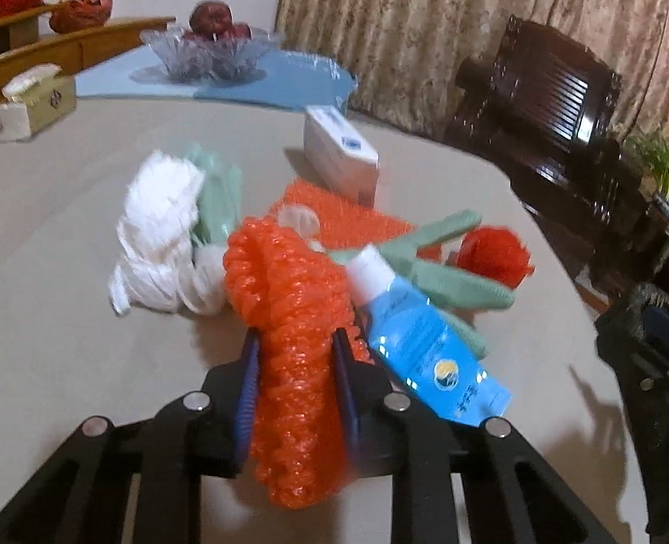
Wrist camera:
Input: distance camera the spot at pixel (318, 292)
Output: approximately 120 millimeters
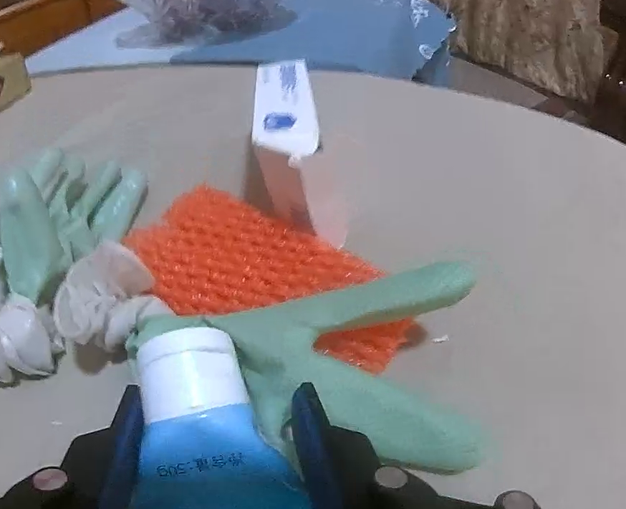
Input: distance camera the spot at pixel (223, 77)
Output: approximately 393 millimeters
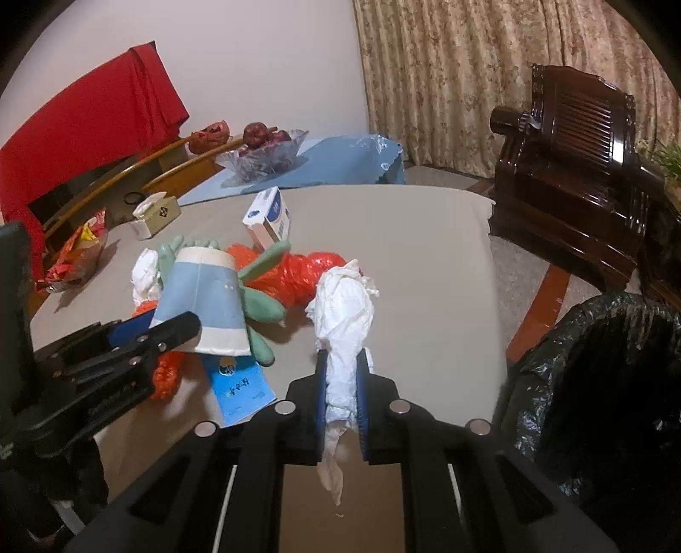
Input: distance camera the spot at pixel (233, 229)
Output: approximately 408 millimeters
